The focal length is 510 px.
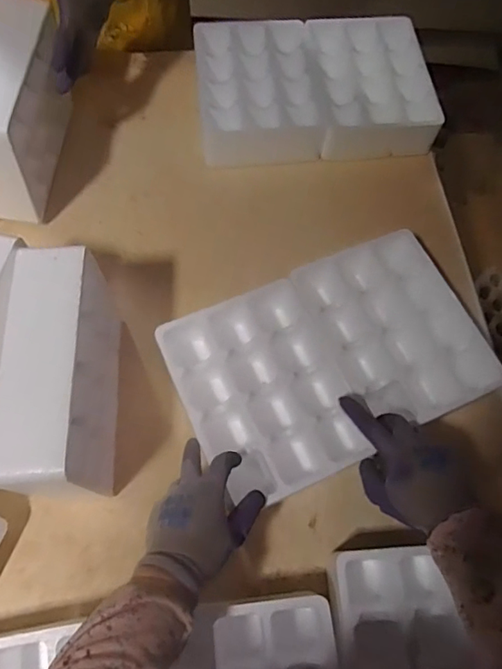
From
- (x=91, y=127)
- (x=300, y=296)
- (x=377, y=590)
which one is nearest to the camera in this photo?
(x=377, y=590)

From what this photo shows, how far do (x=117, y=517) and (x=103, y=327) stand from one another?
228mm

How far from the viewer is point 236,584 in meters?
0.570

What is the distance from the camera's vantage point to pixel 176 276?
2.438 ft

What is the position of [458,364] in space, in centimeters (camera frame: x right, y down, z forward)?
(26.5, 3.8, 64.8)

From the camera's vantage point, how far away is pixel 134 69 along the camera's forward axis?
0.915m

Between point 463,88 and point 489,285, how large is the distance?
1215 mm

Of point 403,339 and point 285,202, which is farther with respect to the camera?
point 285,202

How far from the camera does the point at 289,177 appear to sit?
2.748 ft

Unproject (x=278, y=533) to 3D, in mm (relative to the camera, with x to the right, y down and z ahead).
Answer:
(33, 237, 602)

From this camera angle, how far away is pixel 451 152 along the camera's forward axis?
6.333 ft

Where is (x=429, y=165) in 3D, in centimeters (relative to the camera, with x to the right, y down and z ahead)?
(30.0, -28.4, 85.3)

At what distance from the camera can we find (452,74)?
2.202 m

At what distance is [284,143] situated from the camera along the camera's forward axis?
0.821m

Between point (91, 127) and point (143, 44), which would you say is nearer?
point (91, 127)

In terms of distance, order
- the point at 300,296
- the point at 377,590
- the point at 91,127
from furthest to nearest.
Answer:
the point at 91,127
the point at 300,296
the point at 377,590

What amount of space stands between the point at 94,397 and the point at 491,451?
19.66 inches

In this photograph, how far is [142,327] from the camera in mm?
704

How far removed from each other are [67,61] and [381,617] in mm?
759

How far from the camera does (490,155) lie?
82.64 inches

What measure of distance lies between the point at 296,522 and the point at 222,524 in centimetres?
15.2

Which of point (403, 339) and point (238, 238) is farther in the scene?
point (238, 238)

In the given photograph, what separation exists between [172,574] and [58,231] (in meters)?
0.525
